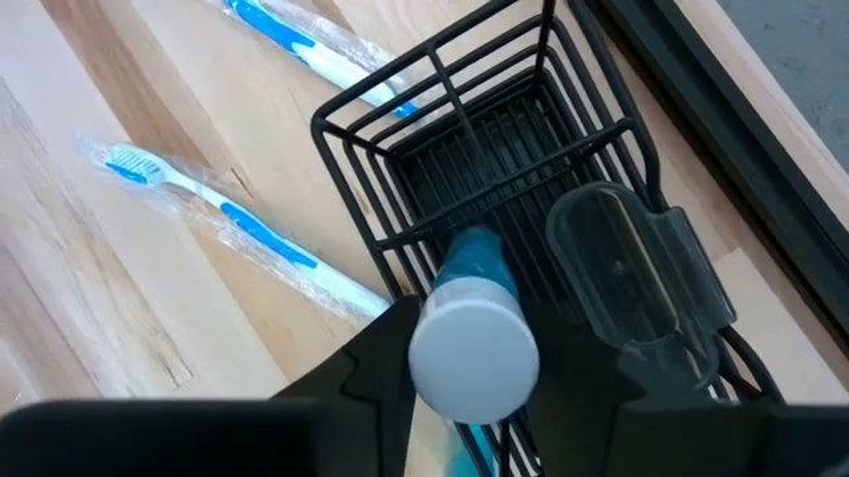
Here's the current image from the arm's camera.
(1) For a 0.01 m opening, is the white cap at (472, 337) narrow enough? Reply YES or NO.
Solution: NO
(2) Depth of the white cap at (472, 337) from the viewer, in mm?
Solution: Roughly 72 mm.
